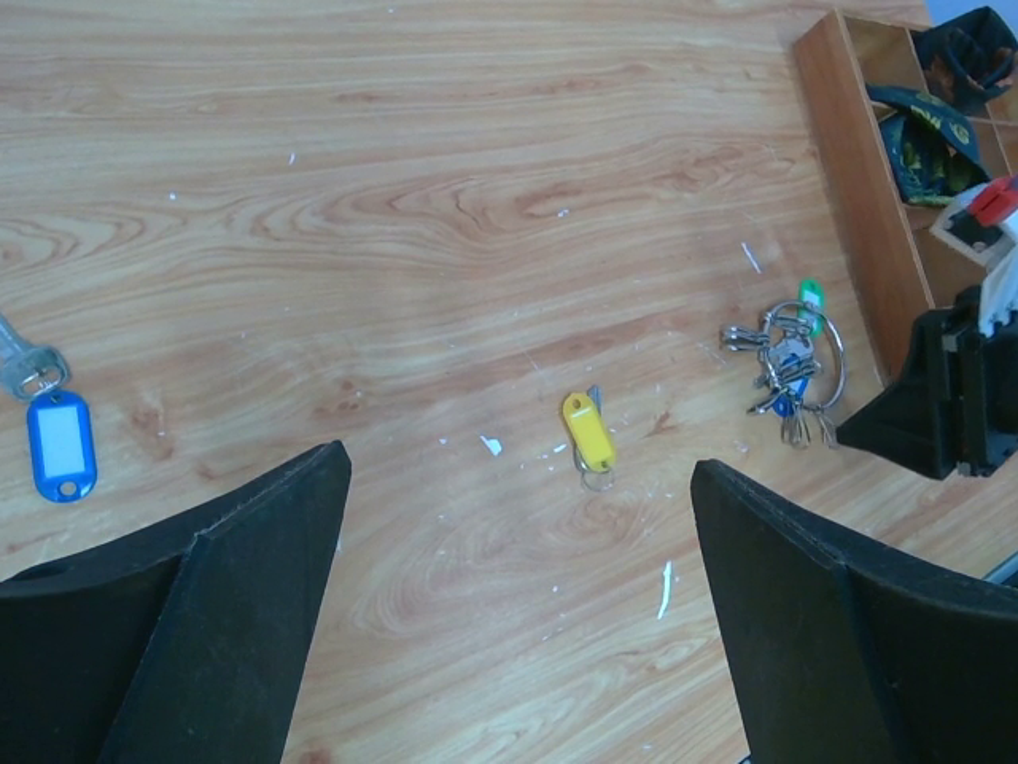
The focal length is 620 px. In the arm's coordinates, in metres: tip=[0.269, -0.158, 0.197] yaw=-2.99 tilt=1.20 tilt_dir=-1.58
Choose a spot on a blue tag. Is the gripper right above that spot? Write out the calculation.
Blue tag: pixel (66, 473)
Spot straight below the gripper: (378, 519)
Offset right in the image ≈ -0.137 m
Offset up in the image ≈ 0.011 m
Image right, in the arm's axes = (cos(yaw), sin(yaw)) = (cos(-2.99), sin(-2.99)) = (-0.989, -0.151)
Image up, in the arm's axes = (-sin(yaw), cos(yaw)) = (0.151, -0.989)
Move = offset right × image right + offset up × image up = -0.137 × (-0.989, -0.151) + 0.011 × (0.151, -0.989) = (0.137, 0.010) m
Target = tip + move = (0.269, -0.158) + (0.137, 0.010) = (0.406, -0.148) m
Length of the move = √(0.137² + 0.010²) = 0.137 m
Lined up (within 0.02 m)? 0.137 ≥ 0.02, so no
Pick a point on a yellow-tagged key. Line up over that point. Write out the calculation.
Yellow-tagged key: pixel (589, 430)
Spot straight below the gripper: (378, 519)
Offset right in the image ≈ 0.118 m
Offset up in the image ≈ 0.058 m
Image right, in the arm's axes = (cos(yaw), sin(yaw)) = (cos(-2.99), sin(-2.99)) = (-0.989, -0.151)
Image up, in the arm's axes = (-sin(yaw), cos(yaw)) = (0.151, -0.989)
Move = offset right × image right + offset up × image up = 0.118 × (-0.989, -0.151) + 0.058 × (0.151, -0.989) = (-0.108, -0.075) m
Target = tip + move = (0.269, -0.158) + (-0.108, -0.075) = (0.161, -0.233) m
Length of the move = √((-0.108)² + (-0.075)²) = 0.131 m
Already lined up (within 0.02 m)? 0.131 ≥ 0.02, so no
